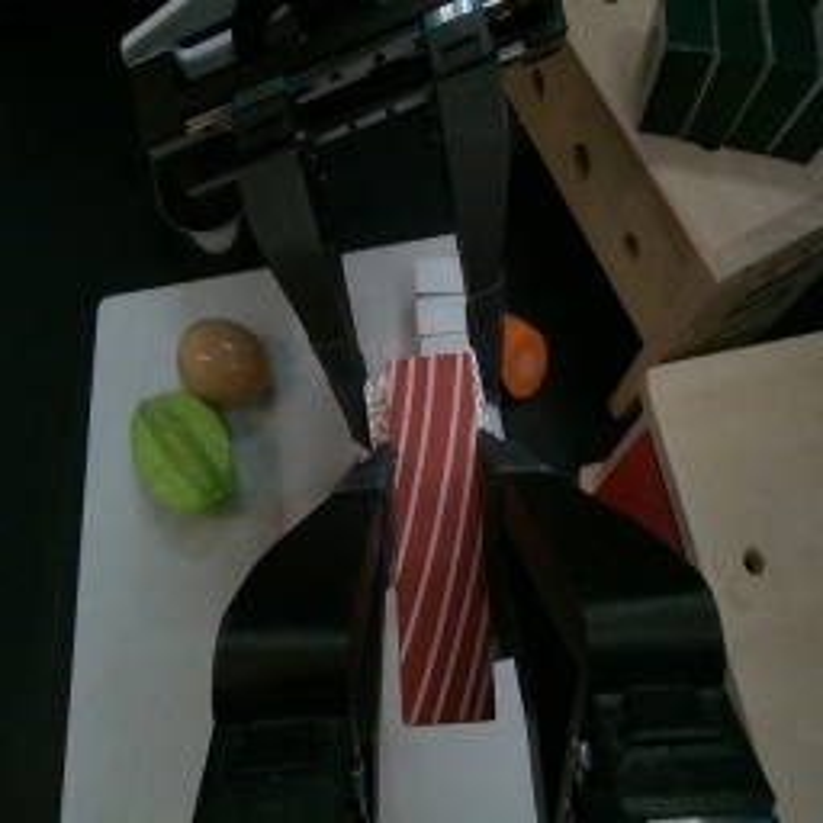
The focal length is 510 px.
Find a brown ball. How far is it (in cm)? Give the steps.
Position in the image: (220, 361)
Opposite edges: (178, 361), (265, 361)
Size in the image = 265 - 178 = 87 px
Real size ~ 5.3 cm
Distance = focal length * real size / size in the image = 510 * 5.3 / 87 = 31.1 cm
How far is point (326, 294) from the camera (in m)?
0.18
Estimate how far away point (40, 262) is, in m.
0.38
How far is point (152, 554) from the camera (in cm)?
30.3
